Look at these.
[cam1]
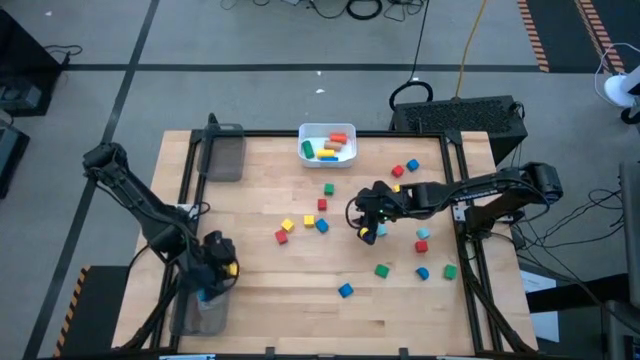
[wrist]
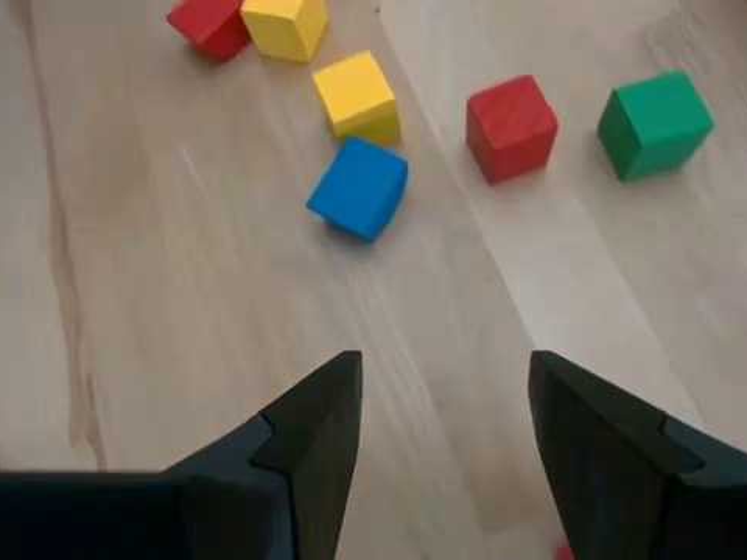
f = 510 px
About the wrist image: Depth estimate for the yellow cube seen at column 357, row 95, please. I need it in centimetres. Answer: That's 22.0cm.
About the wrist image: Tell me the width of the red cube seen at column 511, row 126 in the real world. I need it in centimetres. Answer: Around 3.9cm, I'd say.
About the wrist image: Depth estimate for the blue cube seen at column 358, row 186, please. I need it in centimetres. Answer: It's about 21.6cm away.
